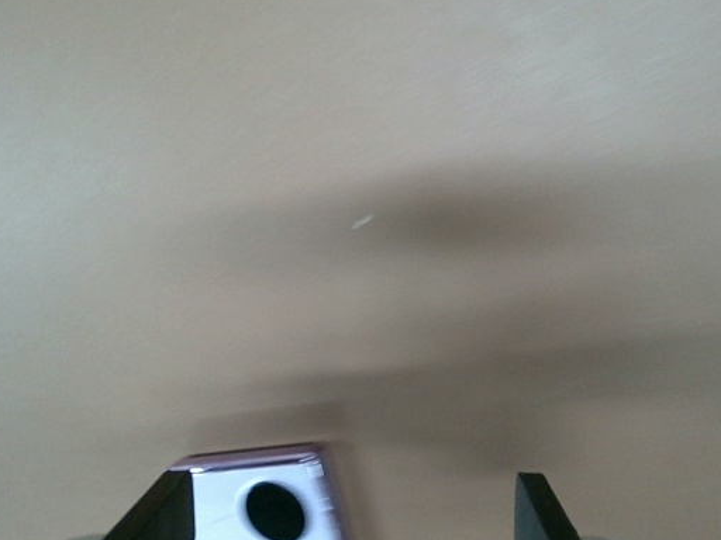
From where the picture was taken, the point at [224, 364] is about 24 cm away.
Relative to the camera, the point at [430, 466] sits at a depth of 23 cm.
From the point at [592, 11] to the point at [701, 120] it is 5 cm.
From the lens, the point at [701, 120] is about 17 cm away.
In camera coordinates, the point at [689, 31] has a depth of 17 cm.
Going straight from the point at [216, 61] to the point at [689, 31] covers 16 cm.
The distance from the camera to the point at [216, 61] is 21 cm.
